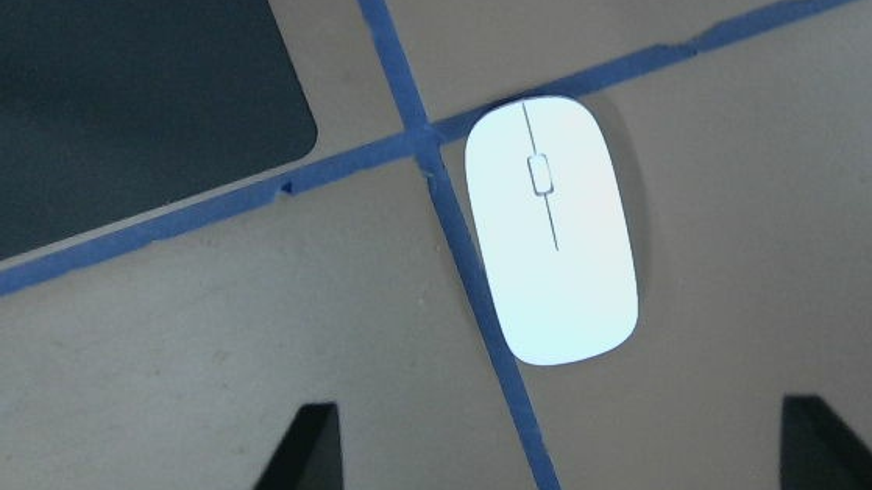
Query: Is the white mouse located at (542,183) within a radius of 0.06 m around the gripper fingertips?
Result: nope
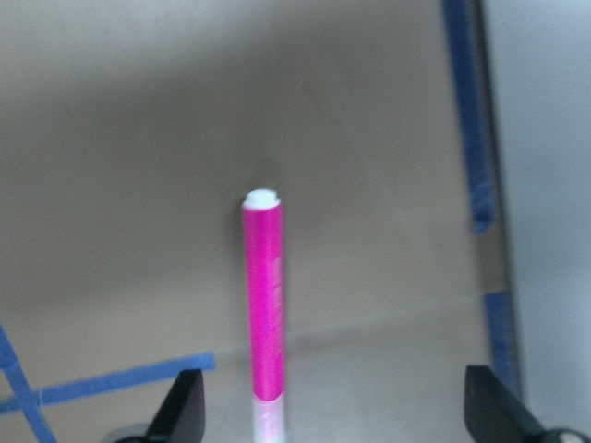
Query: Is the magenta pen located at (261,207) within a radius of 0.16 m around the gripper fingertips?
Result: yep
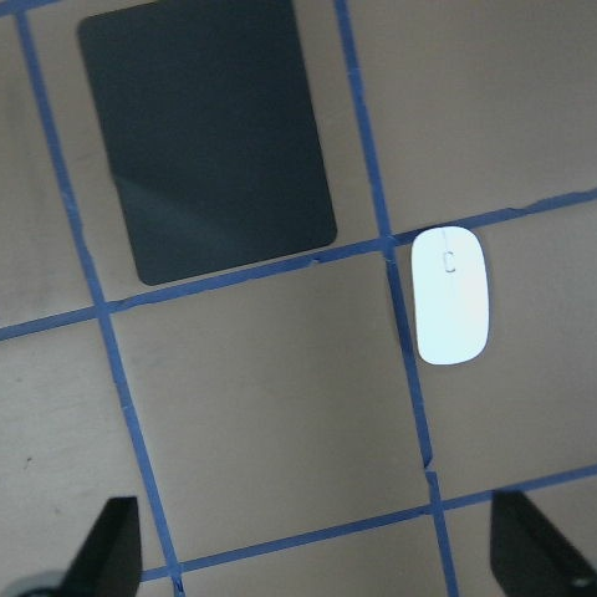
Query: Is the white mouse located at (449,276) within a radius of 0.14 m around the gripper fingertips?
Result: nope
